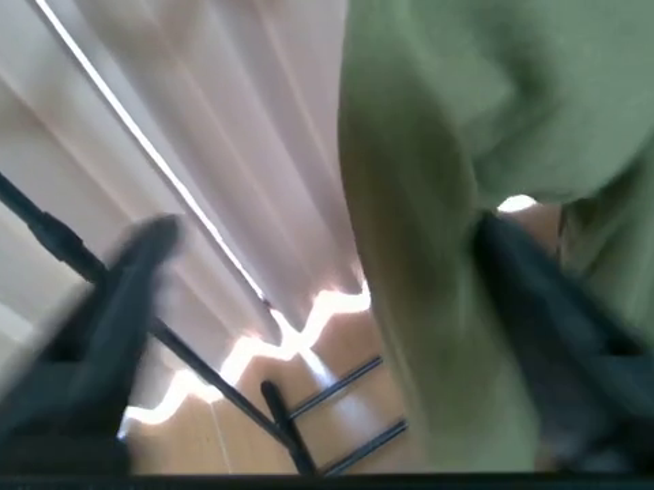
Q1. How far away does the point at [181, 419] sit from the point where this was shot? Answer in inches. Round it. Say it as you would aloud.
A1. forty-five inches

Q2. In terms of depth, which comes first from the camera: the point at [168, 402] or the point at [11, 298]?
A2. the point at [11, 298]

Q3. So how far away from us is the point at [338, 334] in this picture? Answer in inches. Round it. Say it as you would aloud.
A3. forty-seven inches

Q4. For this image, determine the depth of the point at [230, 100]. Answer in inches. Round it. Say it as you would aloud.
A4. twenty-six inches

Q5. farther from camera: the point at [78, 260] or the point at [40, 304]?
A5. the point at [40, 304]

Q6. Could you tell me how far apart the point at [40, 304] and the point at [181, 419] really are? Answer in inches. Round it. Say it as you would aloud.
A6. twenty-two inches

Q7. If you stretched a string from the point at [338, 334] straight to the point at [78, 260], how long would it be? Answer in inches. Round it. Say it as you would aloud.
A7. thirty-two inches

